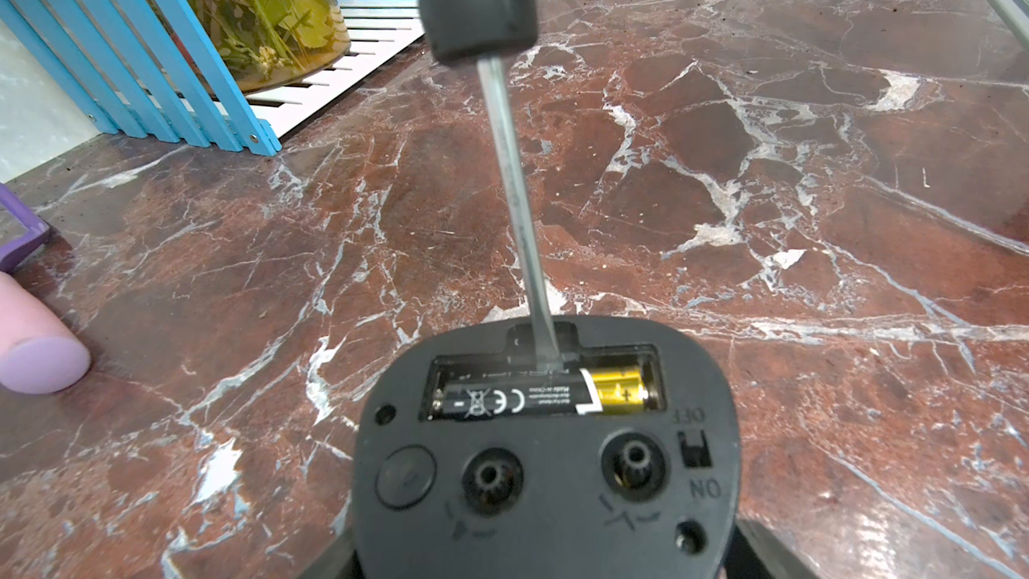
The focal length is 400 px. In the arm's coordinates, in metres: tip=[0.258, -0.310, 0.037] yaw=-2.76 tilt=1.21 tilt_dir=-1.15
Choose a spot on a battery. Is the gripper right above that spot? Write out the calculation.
Battery: pixel (473, 397)
Spot straight below the gripper: (554, 542)
Offset right in the image ≈ -0.015 m
Offset up in the image ≈ 0.022 m
Image right, in the arm's axes = (cos(yaw), sin(yaw)) = (cos(-2.76), sin(-2.76)) = (-0.928, -0.372)
Image up, in the arm's axes = (-sin(yaw), cos(yaw)) = (0.372, -0.928)
Move = offset right × image right + offset up × image up = -0.015 × (-0.928, -0.372) + 0.022 × (0.372, -0.928) = (0.022, -0.015) m
New position = tip + move = (0.258, -0.310) + (0.022, -0.015) = (0.280, -0.325) m
Length of the move = √(0.022² + (-0.015)²) = 0.027 m
Lined up (within 0.02 m)? 0.027 ≥ 0.02, so no
